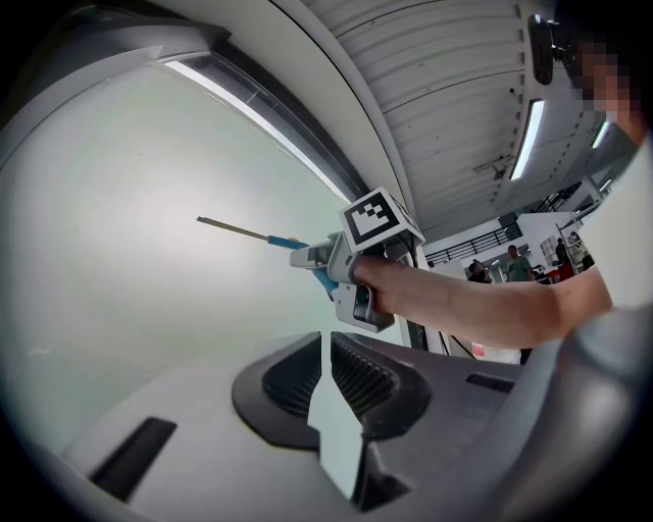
How far is the squeegee at pixel [250, 236] located from the spot at [268, 170]? (in inches) -> 8.8 in
What's the camera's distance to the squeegee at pixel [250, 236]? (in inches) -> 10.7 in
What's the distance to the spot at [187, 237] from the camera position? (in inches) -> 7.0 in
